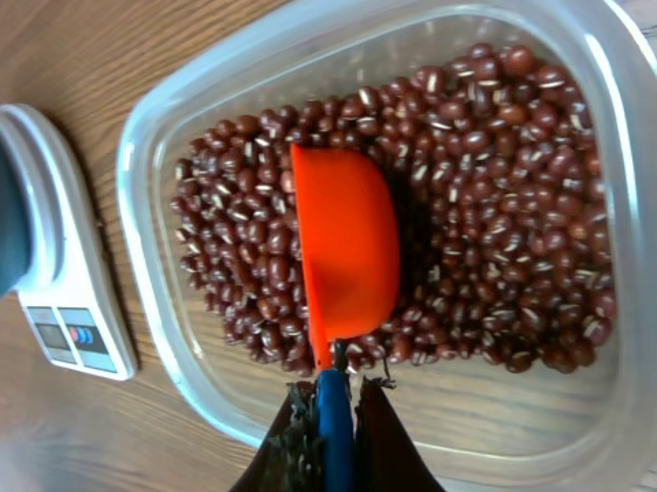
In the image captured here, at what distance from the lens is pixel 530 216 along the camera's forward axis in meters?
0.120

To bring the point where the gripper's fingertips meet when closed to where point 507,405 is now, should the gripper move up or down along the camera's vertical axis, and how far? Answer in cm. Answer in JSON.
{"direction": "down", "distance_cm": 2.6}

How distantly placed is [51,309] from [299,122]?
0.341 m

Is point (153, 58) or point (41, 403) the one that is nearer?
point (153, 58)

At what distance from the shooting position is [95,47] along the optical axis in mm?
292

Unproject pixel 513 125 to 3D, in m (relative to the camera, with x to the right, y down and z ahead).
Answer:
(0.048, -0.031, 0.111)

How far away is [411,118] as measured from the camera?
0.126 meters

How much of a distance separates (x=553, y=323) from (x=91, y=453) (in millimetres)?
499

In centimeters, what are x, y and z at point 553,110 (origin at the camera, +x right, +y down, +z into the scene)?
(5.4, -3.3, 10.3)

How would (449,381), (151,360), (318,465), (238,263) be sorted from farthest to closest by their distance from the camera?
(151,360), (449,381), (238,263), (318,465)

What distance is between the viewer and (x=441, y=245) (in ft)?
0.443

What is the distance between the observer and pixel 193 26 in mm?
229

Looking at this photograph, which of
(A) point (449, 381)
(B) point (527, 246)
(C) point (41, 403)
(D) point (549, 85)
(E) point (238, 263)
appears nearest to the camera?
(D) point (549, 85)

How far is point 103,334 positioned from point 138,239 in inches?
8.33

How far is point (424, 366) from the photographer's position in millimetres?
185

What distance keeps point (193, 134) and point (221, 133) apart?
1.0cm

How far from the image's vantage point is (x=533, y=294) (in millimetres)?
123

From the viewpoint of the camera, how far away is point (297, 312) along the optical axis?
143 mm

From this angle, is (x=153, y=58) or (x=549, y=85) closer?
(x=549, y=85)

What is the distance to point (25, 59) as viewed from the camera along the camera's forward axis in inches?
14.12

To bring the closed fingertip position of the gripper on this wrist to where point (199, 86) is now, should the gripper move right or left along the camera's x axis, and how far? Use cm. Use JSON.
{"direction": "left", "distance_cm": 4.0}

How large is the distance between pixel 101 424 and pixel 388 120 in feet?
1.408

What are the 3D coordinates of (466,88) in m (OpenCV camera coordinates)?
(0.036, -0.041, 0.113)

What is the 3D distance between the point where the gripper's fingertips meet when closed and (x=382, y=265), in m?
0.041

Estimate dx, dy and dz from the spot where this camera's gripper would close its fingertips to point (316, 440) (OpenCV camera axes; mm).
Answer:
(-7, -5, -28)

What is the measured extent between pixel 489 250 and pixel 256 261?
2.84 inches

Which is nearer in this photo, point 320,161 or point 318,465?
point 318,465
